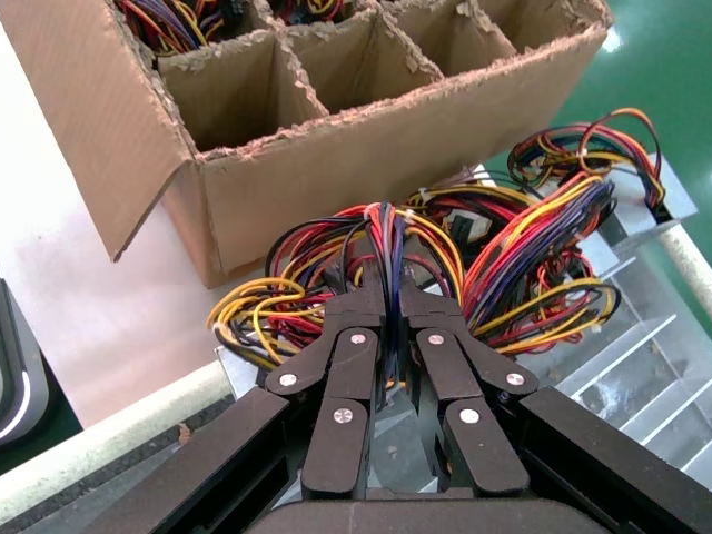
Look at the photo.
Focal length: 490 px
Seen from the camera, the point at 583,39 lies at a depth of 16.4 inches.
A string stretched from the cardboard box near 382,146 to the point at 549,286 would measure 6.4 inches.
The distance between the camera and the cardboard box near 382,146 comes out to 14.6 inches.
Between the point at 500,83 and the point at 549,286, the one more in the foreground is the point at 549,286.
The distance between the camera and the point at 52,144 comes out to 21.6 inches.
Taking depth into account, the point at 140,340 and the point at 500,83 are 16.9 inches apart.
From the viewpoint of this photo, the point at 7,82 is 21.9 inches away.
